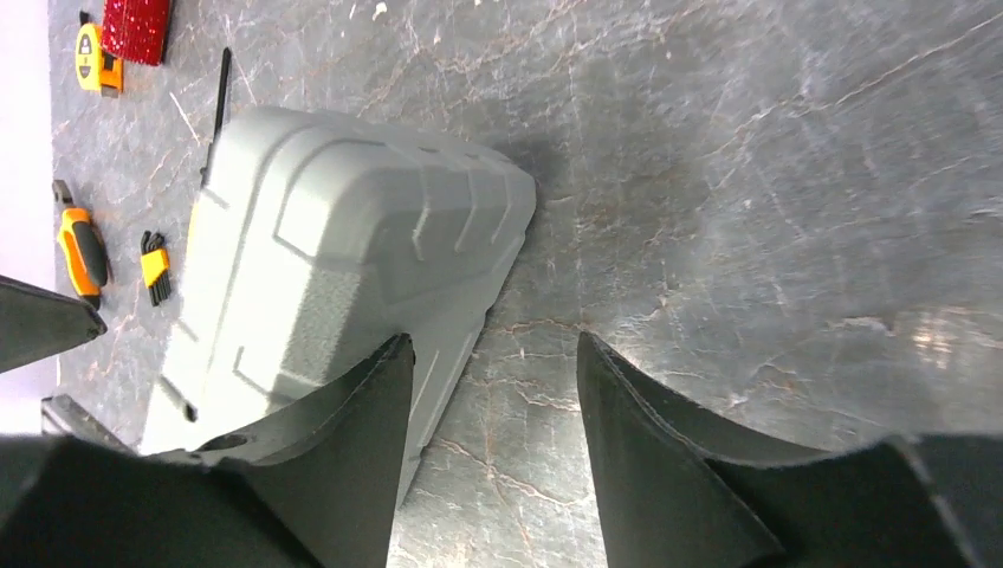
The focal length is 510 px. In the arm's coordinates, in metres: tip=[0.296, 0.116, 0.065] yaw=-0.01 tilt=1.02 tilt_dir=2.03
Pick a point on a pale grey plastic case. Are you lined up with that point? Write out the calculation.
Pale grey plastic case: pixel (356, 236)
Spot straight below the gripper: (585, 328)
Offset right in the image ≈ 0.000 m
Offset up in the image ≈ 0.029 m
Image right, in the arm's axes = (cos(yaw), sin(yaw)) = (cos(-0.01), sin(-0.01)) = (1.000, -0.010)
Image up, in the arm's axes = (-sin(yaw), cos(yaw)) = (0.010, 1.000)
Move = offset right × image right + offset up × image up = 0.000 × (1.000, -0.010) + 0.029 × (0.010, 1.000) = (0.000, 0.029) m
Target = tip + move = (0.296, 0.116) + (0.000, 0.029) = (0.296, 0.145) m
Distance to move = √(0.000² + 0.029²) = 0.029 m
Lined up (within 0.02 m)? 0.029 ≥ 0.02, so no
